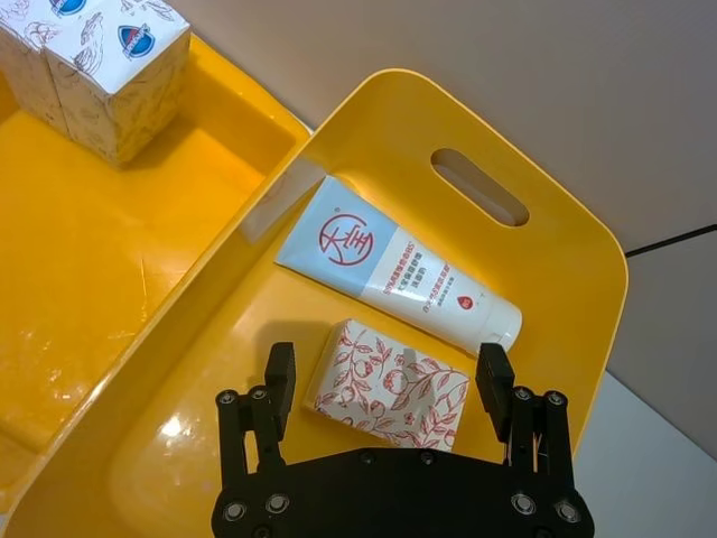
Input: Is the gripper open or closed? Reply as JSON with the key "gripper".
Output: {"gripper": "open"}
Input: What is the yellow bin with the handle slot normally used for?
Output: It is normally used for holding and carrying items.
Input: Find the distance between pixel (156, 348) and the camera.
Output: Close to 8.0 inches.
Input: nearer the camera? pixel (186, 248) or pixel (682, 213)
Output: The nearer one is pixel (682, 213).
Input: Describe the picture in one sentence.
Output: A black two-fingered gripper is over a yellow bin holding a blue and white tube and a small box with a red floral pattern, with patterned boxes in another yellow bin beside it.
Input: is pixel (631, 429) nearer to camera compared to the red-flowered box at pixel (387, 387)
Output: no
